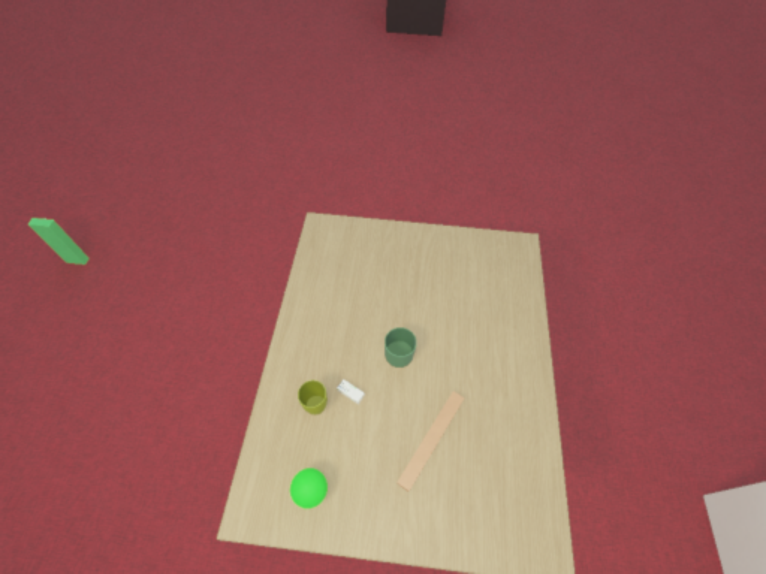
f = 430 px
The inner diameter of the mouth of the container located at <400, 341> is 6.4 cm.
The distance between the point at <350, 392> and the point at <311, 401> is 8.2 cm.
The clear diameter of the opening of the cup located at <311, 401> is 5.2 cm.
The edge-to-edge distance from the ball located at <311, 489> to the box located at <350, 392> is 14.9 cm.
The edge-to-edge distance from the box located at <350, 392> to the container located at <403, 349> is 8.7 cm.
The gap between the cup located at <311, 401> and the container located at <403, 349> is 14.6 cm.
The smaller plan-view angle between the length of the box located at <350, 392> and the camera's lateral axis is 34°.
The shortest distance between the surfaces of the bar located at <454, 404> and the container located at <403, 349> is 10.7 cm.
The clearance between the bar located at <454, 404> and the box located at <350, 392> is 14.8 cm.
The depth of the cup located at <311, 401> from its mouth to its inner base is 6.9 cm.
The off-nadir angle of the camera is 33°.
